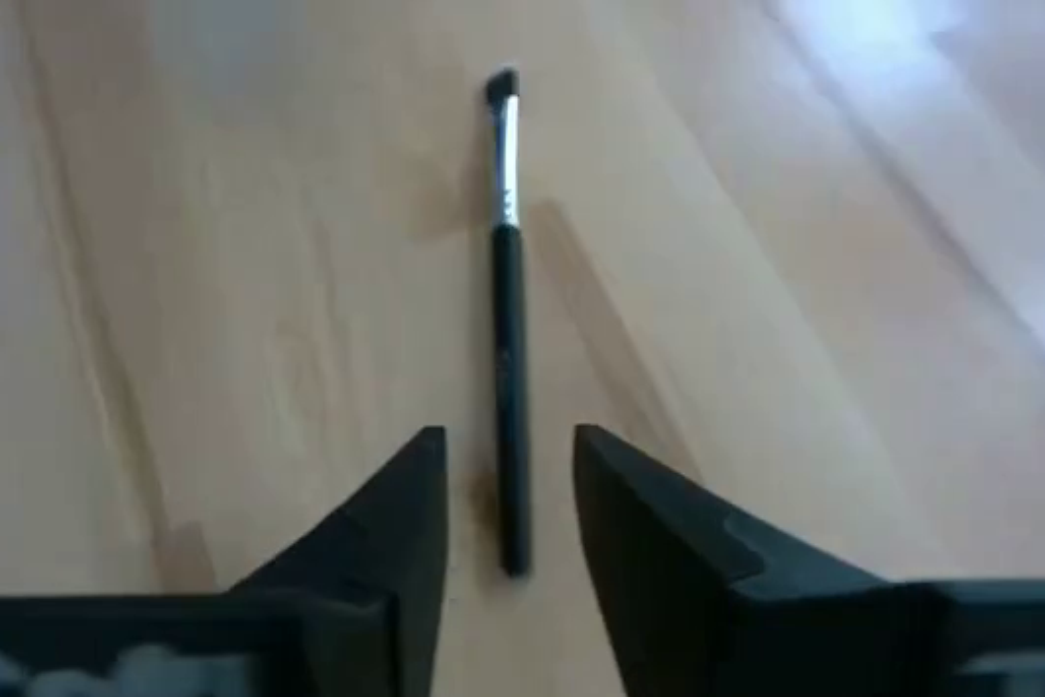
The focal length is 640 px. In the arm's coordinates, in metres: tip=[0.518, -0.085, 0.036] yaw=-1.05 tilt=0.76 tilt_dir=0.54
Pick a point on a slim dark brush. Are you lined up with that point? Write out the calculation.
Slim dark brush: at (506, 314)
Spot straight below the gripper: (510, 496)
Offset right in the picture ≈ 0.000 m
Offset up in the picture ≈ 0.045 m
Picture right, in the arm's axes = (cos(yaw), sin(yaw)) = (cos(-1.05), sin(-1.05)) = (0.498, -0.867)
Picture up, in the arm's axes = (-sin(yaw), cos(yaw)) = (0.867, 0.498)
Move = offset right * picture right + offset up * picture up = 0.000 * (0.498, -0.867) + 0.045 * (0.867, 0.498) = (0.039, 0.022) m
Goal = tip + move = (0.518, -0.085) + (0.039, 0.022) = (0.557, -0.063) m
Distance to move = sqrt(0.039^2 + 0.022^2) = 0.045 m
Lined up (within 0.02 m)? 0.045 >= 0.02, so no
